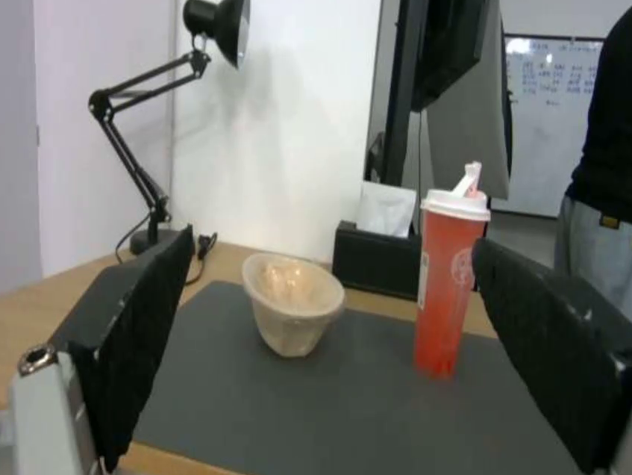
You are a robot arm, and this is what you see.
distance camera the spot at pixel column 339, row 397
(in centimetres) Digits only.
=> 42.7
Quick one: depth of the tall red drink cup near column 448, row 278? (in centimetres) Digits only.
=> 47.2
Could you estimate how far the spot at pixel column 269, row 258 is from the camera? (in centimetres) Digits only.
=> 61.0
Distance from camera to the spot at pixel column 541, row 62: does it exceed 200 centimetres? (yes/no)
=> Yes.
